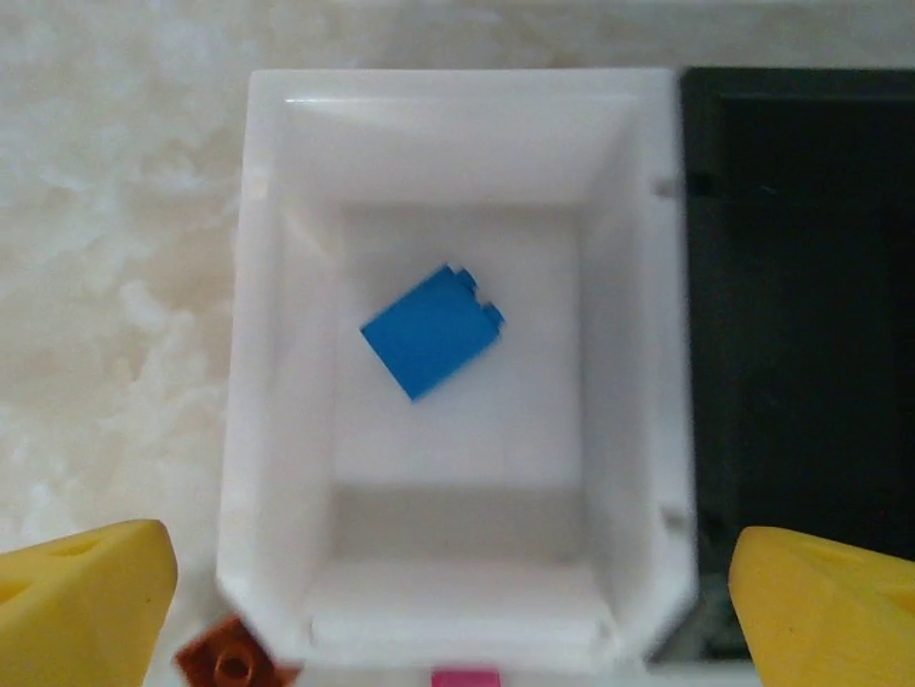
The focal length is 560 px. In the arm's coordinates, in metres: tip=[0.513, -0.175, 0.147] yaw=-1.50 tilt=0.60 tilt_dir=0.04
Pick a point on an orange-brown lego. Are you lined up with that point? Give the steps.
Orange-brown lego: at (229, 661)
Where the gripper would land if lowered straight down: (444, 483)
Gap right in the picture ≈ -0.077 m
Gap up in the picture ≈ -0.062 m
Picture right, in the arm's axes = (cos(yaw), sin(yaw)) = (cos(-1.50), sin(-1.50)) = (0.071, -0.997)
Picture up, in the arm's axes = (-sin(yaw), cos(yaw)) = (0.997, 0.071)
Move = gap right × picture right + gap up × picture up = -0.077 × (0.071, -0.997) + (-0.062) × (0.997, 0.071) = (-0.067, 0.072) m
Goal = tip + move = (0.513, -0.175) + (-0.067, 0.072) = (0.446, -0.103) m
Length of the move = √((-0.067)² + 0.072²) = 0.098 m
Lined up (within 0.02 m)? 0.098 ≥ 0.02, so no
